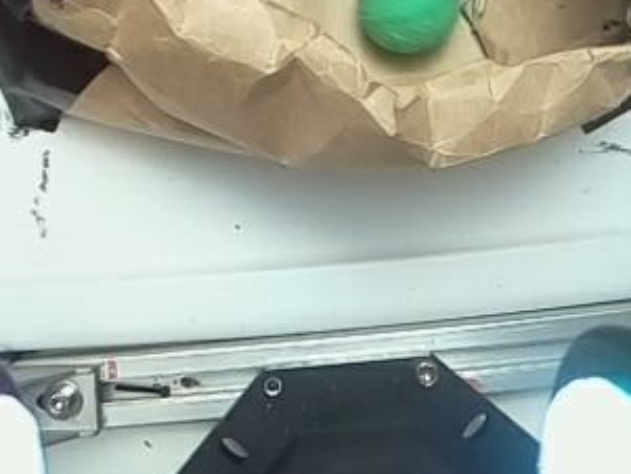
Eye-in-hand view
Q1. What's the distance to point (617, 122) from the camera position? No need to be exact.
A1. 29 cm

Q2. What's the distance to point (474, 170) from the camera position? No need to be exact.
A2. 29 cm

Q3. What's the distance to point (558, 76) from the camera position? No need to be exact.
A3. 19 cm

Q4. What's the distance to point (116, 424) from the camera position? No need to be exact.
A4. 29 cm

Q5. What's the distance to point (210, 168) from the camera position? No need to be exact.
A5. 29 cm

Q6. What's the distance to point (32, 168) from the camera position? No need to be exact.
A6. 28 cm

